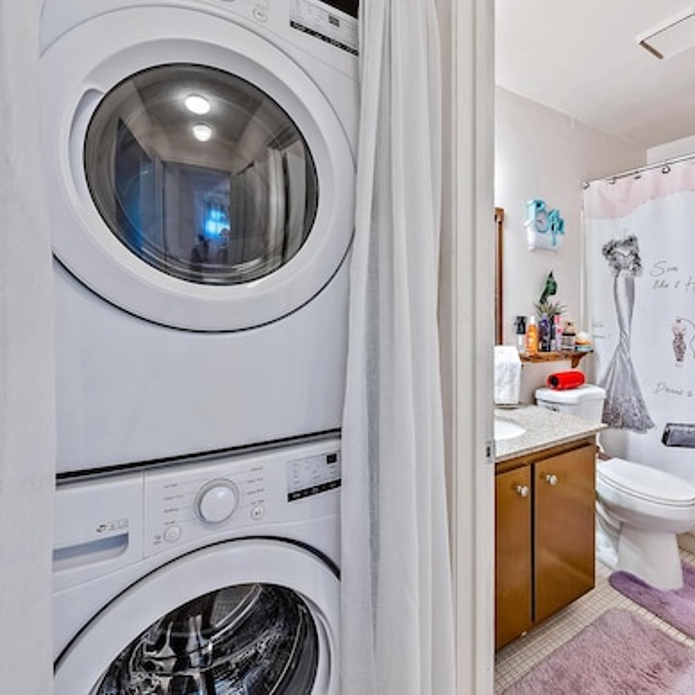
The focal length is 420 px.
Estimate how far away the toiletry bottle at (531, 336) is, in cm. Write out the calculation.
Edges: (531, 316), (531, 355)
True size: about 19.8 cm
Size in pixels = 355 - 316 = 39 px
Distance = focal length * true size / size in pixels = 420 * 19.8 / 39 = 213.2 cm
